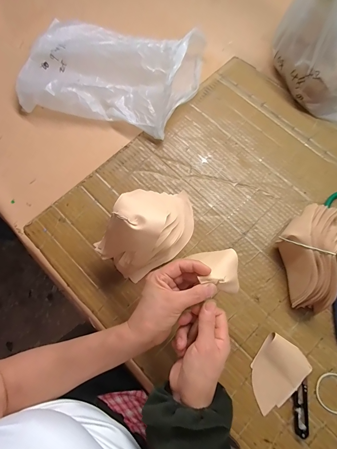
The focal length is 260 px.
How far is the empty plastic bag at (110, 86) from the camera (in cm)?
52.6
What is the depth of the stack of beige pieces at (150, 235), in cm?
40.9
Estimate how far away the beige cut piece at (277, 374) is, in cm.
39.5
